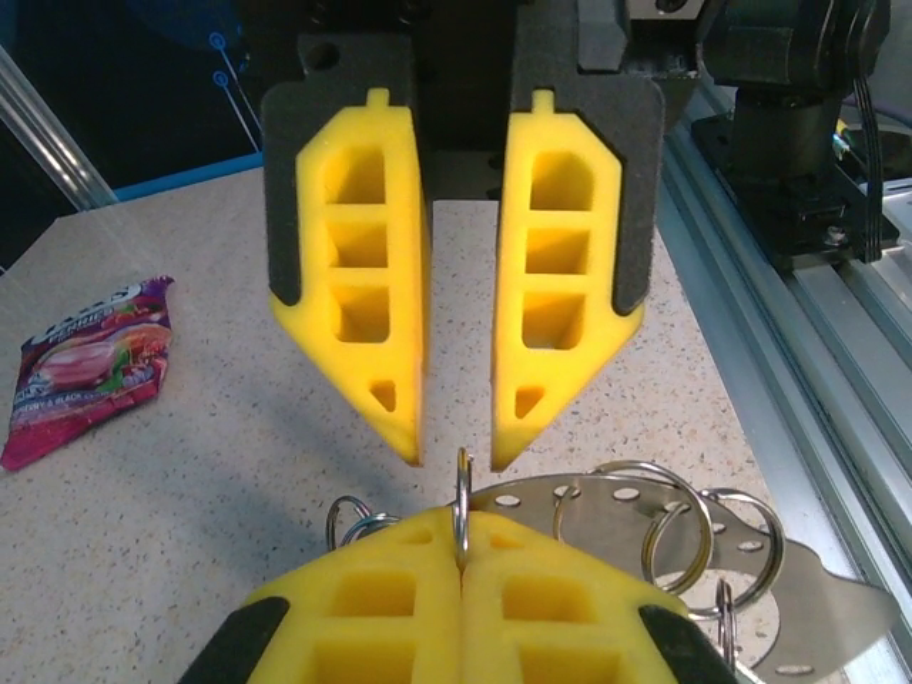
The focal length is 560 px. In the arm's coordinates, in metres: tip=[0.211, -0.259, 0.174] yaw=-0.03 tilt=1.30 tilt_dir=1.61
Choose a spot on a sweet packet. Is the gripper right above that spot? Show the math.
Sweet packet: pixel (96, 364)
Spot straight below the gripper: below the picture
Gap right in the picture ≈ -0.323 m
Gap up in the picture ≈ 0.244 m
Picture right, in the arm's axes = (cos(yaw), sin(yaw)) = (cos(-0.03), sin(-0.03)) = (1.000, -0.030)
Picture up, in the arm's axes = (-sin(yaw), cos(yaw)) = (0.030, 1.000)
Move = gap right × picture right + gap up × picture up = -0.323 × (1.000, -0.030) + 0.244 × (0.030, 1.000) = (-0.316, 0.254) m
New position = tip + move = (0.211, -0.259) + (-0.316, 0.254) = (-0.105, -0.005) m
Length of the move = √((-0.316)² + 0.254²) = 0.405 m
Lined up (within 0.02 m)? 0.405 ≥ 0.02, so no
